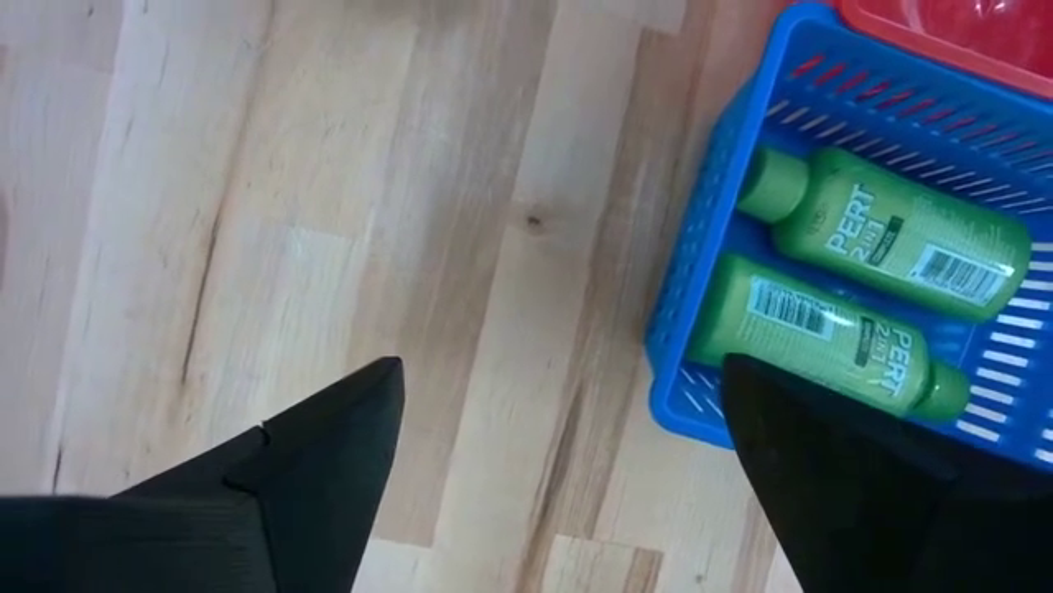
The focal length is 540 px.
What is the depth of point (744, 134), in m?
0.13
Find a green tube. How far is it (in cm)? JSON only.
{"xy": [927, 246], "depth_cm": 16.9}
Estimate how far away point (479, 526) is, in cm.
19.4
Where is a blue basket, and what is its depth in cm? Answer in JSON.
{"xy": [846, 93], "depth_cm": 15.5}
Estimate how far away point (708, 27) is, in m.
0.18
